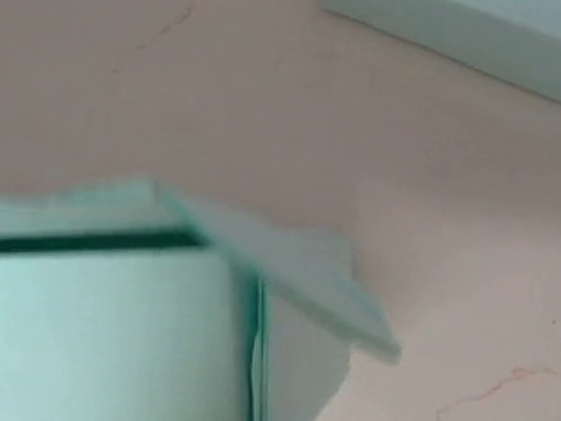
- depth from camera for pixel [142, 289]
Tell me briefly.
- Pixel [142, 289] appears at a camera distance of 11.9 centimeters.
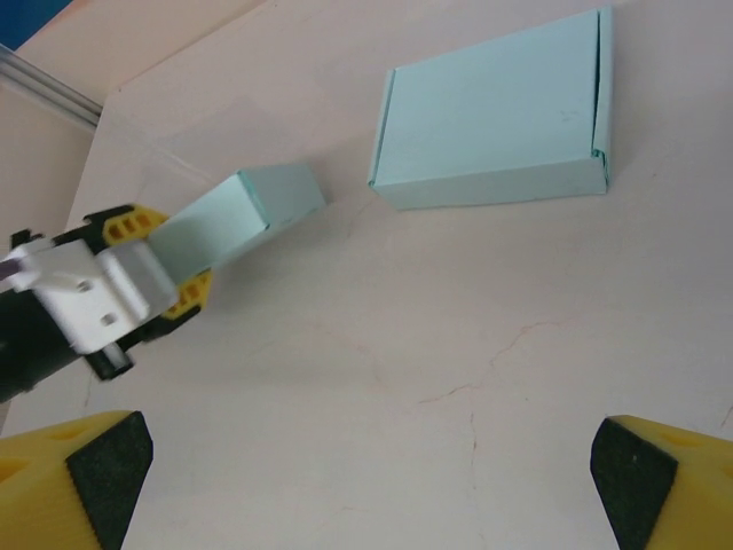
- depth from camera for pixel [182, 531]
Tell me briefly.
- Pixel [182, 531] appears at a camera distance of 37.5 centimeters.
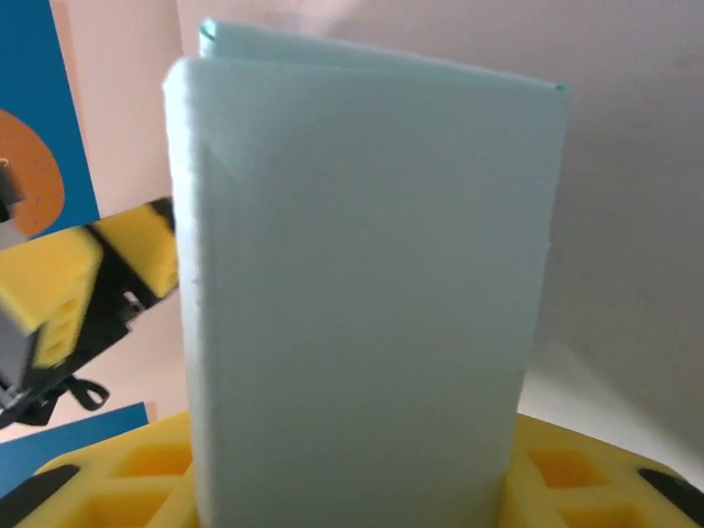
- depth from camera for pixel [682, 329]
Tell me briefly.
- Pixel [682, 329] appears at a camera distance of 8.0 centimeters.
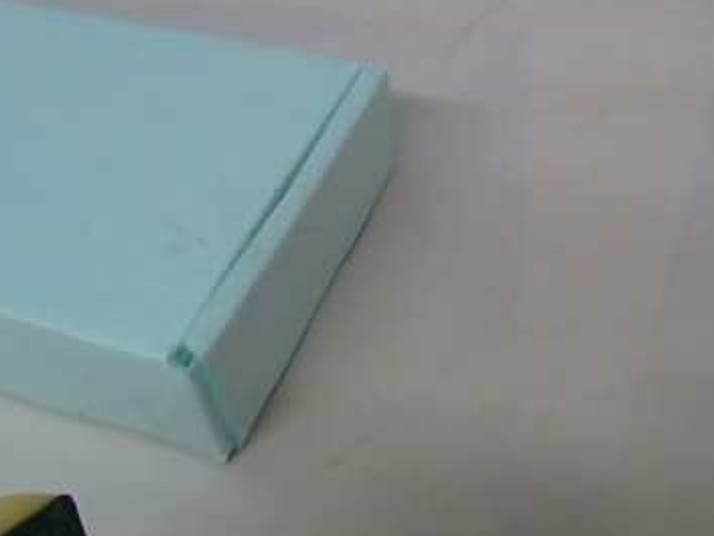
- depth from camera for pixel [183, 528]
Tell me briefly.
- Pixel [183, 528] appears at a camera distance of 18.8 centimeters.
